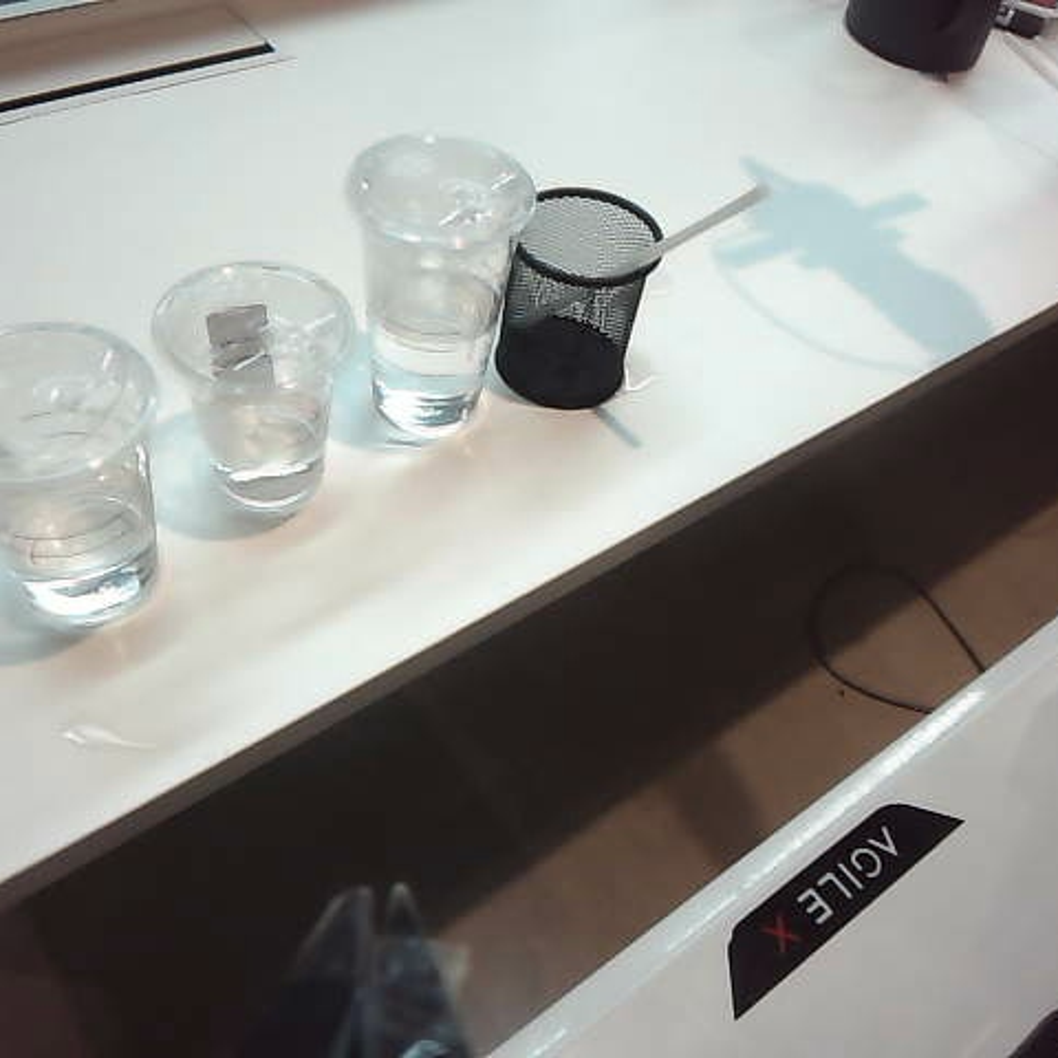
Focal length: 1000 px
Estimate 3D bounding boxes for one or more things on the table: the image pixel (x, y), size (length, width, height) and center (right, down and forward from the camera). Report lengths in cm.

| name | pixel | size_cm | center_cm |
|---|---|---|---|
| clear plastic cup | [261, 413] | [8.7, 7.9, 10.8] | [-14.0, -6.7, 51.8] |

